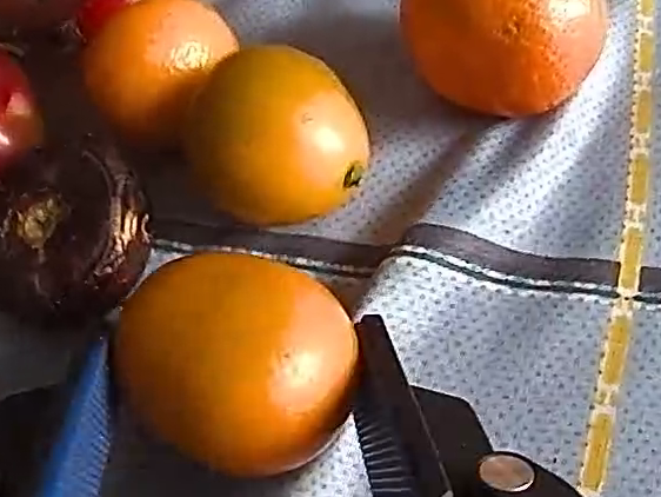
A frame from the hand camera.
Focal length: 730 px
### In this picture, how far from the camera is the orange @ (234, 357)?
About 0.105 meters from the camera.

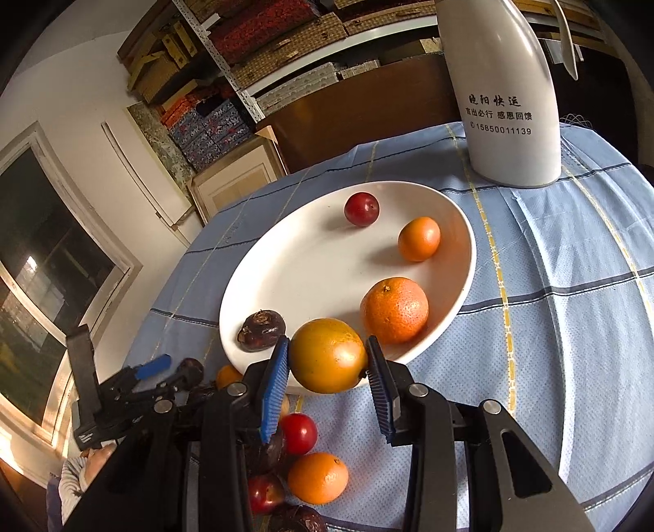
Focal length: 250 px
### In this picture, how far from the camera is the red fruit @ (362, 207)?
About 0.265 meters from the camera.

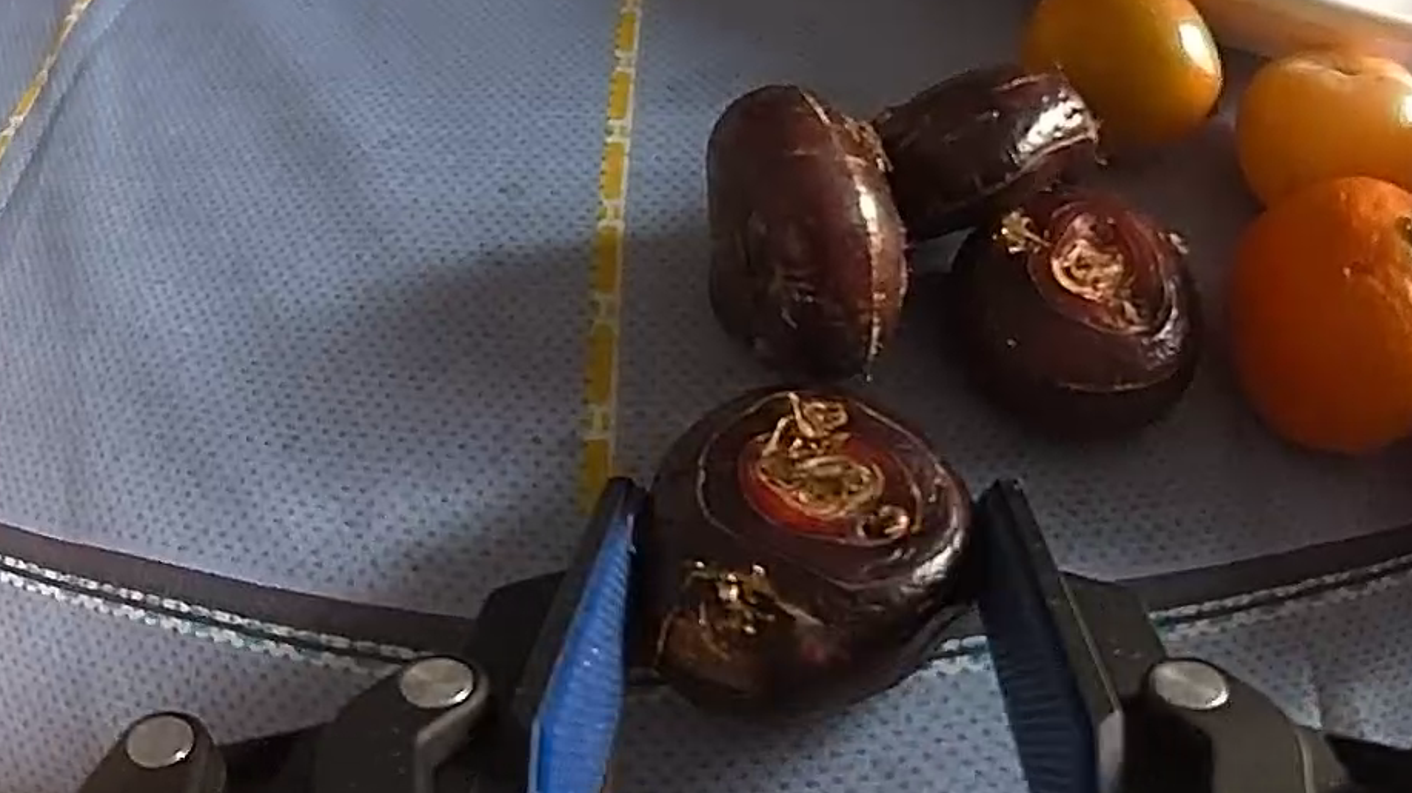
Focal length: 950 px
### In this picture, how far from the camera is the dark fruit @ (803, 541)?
About 0.105 meters from the camera.

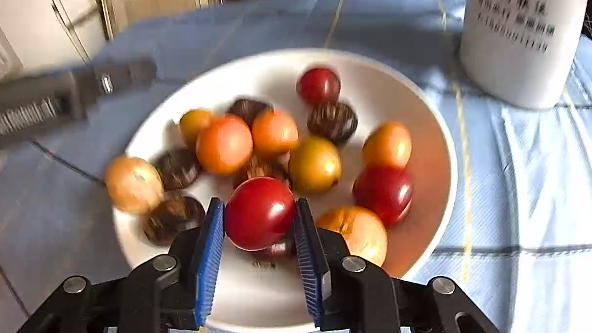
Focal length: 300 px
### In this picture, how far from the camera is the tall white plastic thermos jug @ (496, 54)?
About 0.215 meters from the camera.

